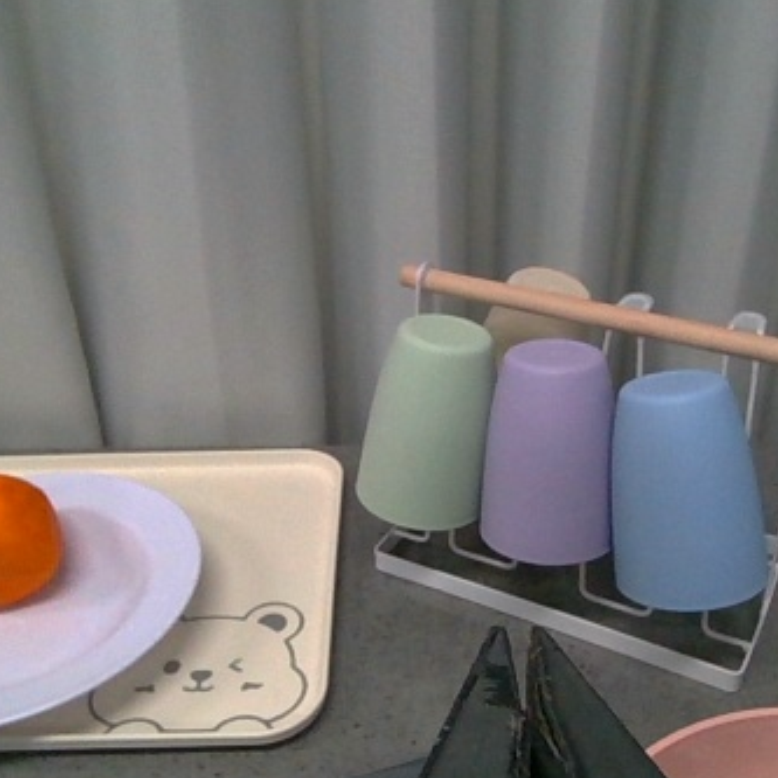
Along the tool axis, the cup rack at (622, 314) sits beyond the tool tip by 409 mm.
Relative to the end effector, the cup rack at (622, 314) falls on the right.
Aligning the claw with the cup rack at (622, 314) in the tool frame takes 105 mm right and 129 mm down.
